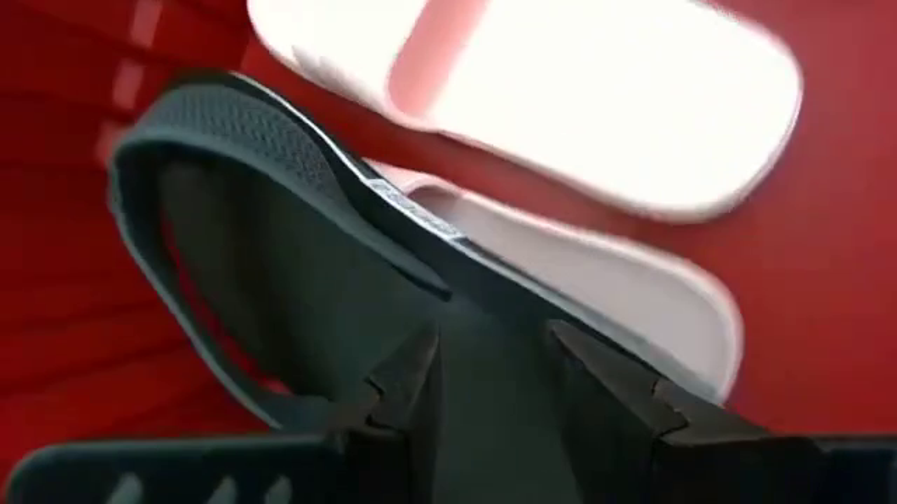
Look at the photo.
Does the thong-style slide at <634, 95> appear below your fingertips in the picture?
no
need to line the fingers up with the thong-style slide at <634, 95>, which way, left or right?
right
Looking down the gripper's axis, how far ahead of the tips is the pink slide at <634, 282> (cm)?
6.6 centimeters
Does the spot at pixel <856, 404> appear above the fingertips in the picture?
no
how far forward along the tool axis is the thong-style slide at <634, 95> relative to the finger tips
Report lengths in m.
0.082 meters
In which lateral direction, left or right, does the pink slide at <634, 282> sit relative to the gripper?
right
